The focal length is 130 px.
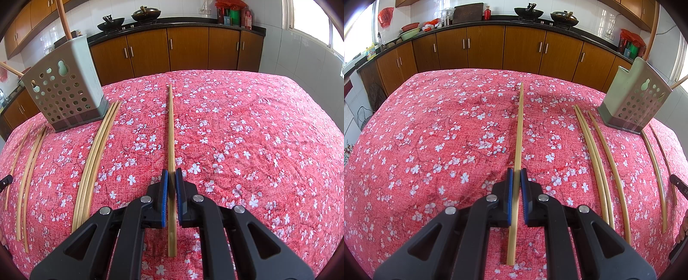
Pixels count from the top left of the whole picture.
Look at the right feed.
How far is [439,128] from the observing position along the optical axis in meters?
0.157

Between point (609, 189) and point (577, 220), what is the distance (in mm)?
106

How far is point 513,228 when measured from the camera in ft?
0.312

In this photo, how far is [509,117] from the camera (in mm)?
181

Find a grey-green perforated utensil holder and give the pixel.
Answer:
[636, 101]

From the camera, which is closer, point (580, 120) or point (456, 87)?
point (580, 120)

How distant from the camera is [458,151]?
0.138 metres

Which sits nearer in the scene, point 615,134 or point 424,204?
point 424,204

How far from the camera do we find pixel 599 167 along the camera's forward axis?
0.139 meters

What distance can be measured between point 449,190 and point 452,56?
1513 millimetres

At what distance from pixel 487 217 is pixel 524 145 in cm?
10.1

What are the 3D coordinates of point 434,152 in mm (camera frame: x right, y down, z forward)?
(-94, 14, 133)

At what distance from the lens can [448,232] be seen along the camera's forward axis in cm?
4.8

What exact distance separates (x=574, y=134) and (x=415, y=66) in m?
1.899

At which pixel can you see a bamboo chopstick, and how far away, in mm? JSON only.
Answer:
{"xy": [518, 134], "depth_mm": 158}

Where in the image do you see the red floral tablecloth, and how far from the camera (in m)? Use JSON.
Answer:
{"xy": [430, 140], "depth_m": 0.142}

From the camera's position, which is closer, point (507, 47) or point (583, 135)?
point (583, 135)

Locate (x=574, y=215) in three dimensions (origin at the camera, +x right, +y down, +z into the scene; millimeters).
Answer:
(36, 46, 66)

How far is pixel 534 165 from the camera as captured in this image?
0.455 ft

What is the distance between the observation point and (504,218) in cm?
6.6
